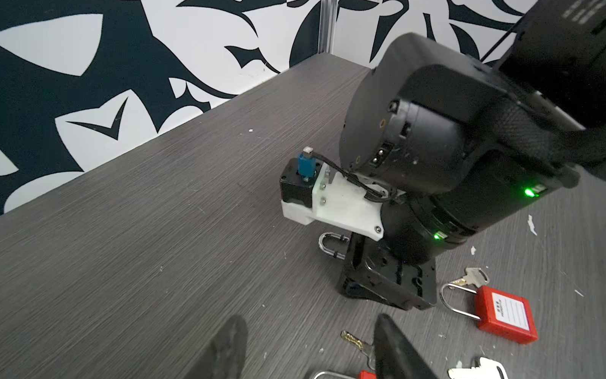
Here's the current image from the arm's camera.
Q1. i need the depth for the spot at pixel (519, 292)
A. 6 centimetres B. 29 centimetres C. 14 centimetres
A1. B.

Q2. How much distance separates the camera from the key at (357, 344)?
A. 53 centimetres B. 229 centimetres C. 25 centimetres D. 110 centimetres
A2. C.

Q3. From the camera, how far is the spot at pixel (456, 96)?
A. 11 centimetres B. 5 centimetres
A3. A.

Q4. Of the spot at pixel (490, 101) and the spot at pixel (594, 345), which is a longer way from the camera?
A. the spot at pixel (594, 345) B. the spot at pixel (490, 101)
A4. A.

